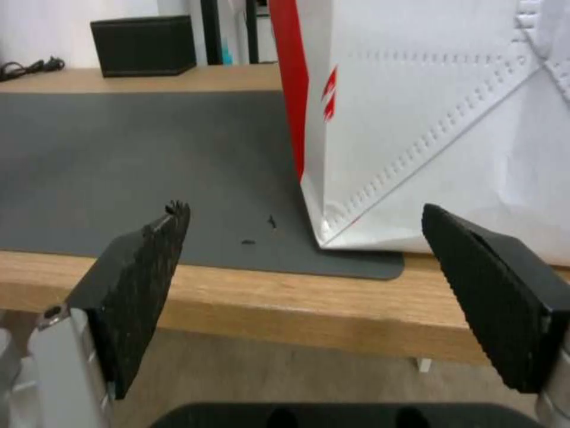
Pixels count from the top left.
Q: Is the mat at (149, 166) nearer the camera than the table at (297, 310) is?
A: no
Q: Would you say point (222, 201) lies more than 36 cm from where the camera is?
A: no
